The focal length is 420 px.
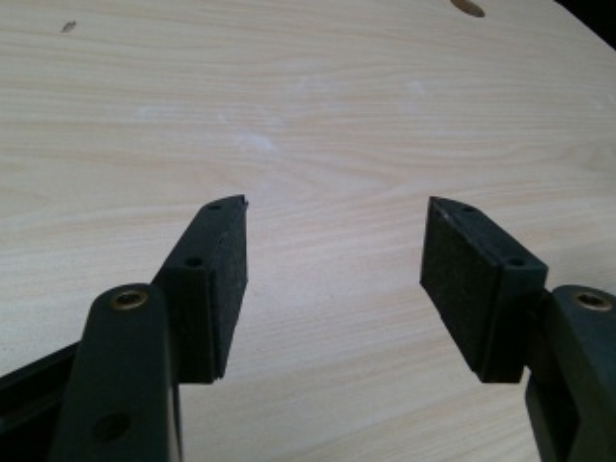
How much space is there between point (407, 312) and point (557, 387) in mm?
143

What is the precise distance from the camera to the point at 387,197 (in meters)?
0.262

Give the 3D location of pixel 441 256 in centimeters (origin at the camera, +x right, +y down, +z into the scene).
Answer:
(3.3, 0.6, 10.2)

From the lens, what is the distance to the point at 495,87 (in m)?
0.401

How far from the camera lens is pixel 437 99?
35.4 centimetres

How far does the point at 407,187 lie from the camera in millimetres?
273

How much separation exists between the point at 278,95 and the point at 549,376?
0.845 ft

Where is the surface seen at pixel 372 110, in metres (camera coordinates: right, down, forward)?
(0.049, -0.091, 0.314)

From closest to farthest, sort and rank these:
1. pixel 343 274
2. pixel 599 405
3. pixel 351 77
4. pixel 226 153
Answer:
pixel 599 405, pixel 343 274, pixel 226 153, pixel 351 77

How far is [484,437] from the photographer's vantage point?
187 mm

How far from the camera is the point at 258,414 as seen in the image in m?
0.164

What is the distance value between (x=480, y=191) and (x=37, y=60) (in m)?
0.293

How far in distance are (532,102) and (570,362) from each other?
0.413 m

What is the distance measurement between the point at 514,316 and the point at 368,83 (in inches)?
11.41

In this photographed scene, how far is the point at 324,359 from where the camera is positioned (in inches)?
7.32

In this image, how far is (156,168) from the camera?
0.222 meters

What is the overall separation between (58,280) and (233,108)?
0.489 ft

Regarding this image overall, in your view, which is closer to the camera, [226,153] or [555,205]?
[226,153]

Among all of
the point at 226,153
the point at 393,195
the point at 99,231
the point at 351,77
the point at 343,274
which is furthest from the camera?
the point at 351,77

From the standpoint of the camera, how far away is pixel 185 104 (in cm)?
25.8

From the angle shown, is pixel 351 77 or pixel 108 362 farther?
pixel 351 77

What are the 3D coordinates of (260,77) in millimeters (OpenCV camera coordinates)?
(-34, -109, 297)

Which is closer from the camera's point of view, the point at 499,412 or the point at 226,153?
the point at 499,412
